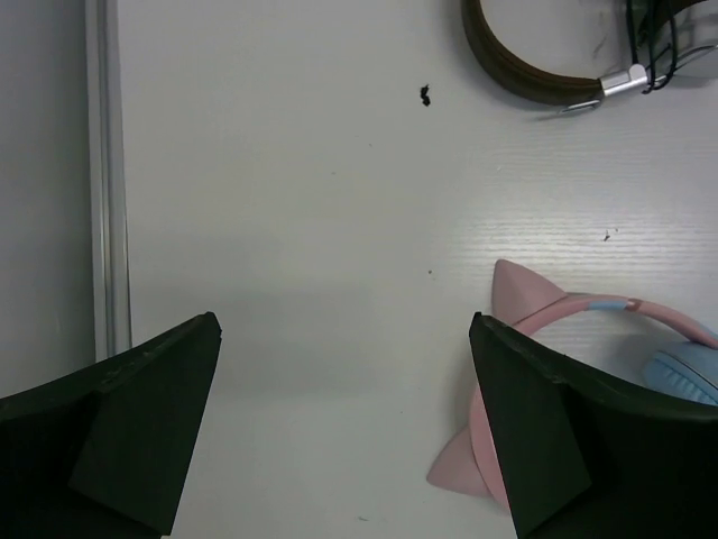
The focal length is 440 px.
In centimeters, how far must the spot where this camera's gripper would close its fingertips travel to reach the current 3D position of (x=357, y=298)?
17.2

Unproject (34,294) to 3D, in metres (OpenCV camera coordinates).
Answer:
(-0.281, 0.021, 0.372)

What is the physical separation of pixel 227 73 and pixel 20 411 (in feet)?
1.00

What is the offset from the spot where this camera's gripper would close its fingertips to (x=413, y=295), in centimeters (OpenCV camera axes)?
(4.3, 0.0, 17.0)

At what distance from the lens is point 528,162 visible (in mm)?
311

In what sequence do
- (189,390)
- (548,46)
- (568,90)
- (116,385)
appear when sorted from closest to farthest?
(116,385), (189,390), (568,90), (548,46)

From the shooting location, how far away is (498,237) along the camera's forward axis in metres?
0.31

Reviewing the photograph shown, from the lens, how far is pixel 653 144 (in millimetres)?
305

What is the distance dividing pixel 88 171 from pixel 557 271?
398 mm

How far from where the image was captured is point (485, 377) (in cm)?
13.2

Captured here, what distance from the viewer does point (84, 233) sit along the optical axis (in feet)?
1.28

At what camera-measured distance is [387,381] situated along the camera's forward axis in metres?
0.32

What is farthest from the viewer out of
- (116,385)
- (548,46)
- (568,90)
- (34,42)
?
(34,42)

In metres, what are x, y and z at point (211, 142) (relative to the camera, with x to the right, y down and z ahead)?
(-0.113, -0.095, 0.325)

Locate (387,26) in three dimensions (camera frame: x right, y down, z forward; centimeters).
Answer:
(1.8, -17.5, 31.5)

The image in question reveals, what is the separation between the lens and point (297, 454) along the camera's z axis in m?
0.33

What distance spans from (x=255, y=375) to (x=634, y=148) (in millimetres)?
318

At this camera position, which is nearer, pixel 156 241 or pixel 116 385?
pixel 116 385

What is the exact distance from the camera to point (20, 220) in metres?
0.36

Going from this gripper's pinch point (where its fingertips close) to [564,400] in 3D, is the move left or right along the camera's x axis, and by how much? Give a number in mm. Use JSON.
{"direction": "right", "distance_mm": 44}

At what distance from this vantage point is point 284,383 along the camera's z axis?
327 millimetres

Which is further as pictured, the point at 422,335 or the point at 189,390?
the point at 422,335

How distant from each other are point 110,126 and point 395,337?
270mm

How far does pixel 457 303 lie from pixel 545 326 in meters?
0.07

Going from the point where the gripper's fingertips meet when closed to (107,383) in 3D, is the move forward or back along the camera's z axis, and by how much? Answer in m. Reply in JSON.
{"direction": "back", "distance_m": 0.060}

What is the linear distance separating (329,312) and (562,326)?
168 millimetres

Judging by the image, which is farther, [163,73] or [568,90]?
[163,73]
